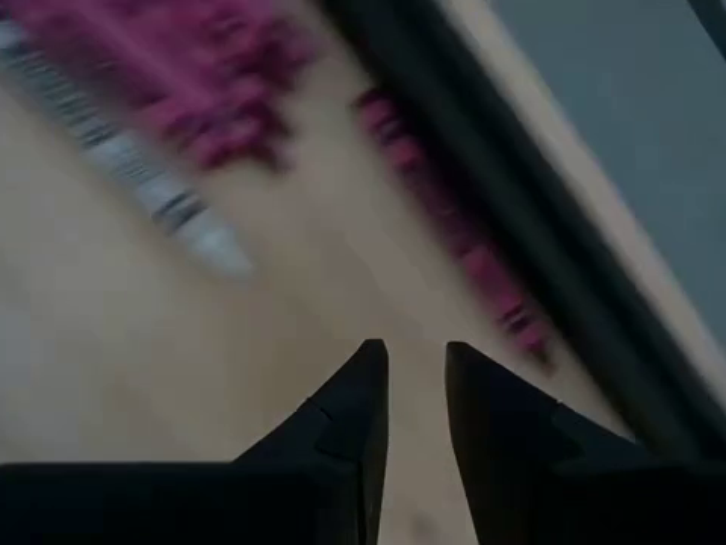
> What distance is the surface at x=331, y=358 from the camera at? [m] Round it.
Around 0.13 m
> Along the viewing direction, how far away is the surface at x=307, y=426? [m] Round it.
Around 0.07 m
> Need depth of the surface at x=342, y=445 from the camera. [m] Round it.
Around 0.06 m
